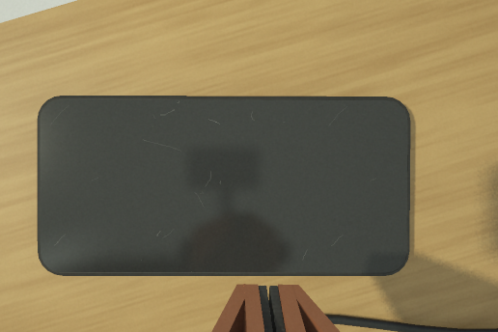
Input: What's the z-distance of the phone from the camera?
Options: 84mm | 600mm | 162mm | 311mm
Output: 162mm
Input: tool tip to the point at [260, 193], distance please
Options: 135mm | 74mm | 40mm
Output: 74mm
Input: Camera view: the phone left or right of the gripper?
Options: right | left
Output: left
